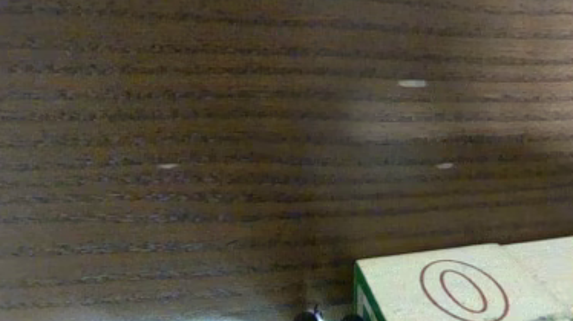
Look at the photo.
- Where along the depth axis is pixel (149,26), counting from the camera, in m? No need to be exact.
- about 0.08 m
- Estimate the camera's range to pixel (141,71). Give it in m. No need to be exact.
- about 0.08 m
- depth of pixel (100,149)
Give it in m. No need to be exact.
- about 0.08 m
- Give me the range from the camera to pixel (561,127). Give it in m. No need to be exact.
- about 0.10 m
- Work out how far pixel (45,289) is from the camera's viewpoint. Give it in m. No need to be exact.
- about 0.09 m
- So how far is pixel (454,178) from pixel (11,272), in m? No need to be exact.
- about 0.08 m
